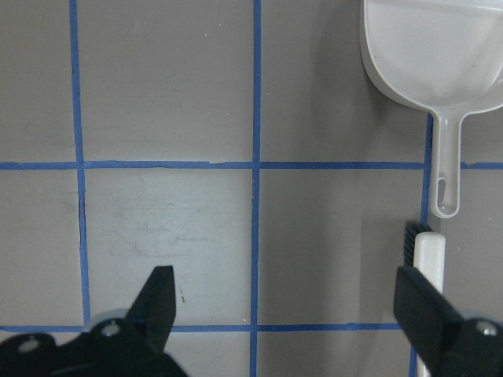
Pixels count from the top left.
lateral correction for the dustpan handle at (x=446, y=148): right: 8.0 in
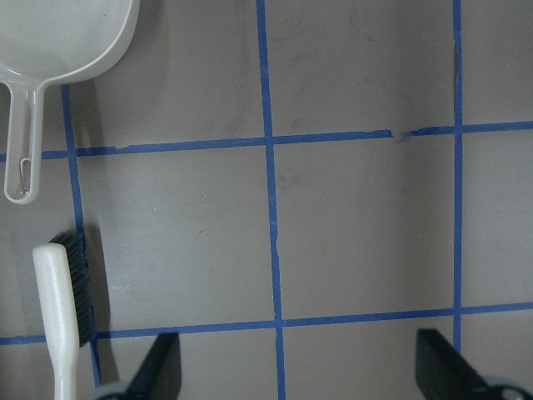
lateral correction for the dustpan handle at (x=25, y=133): left: 10.4 in
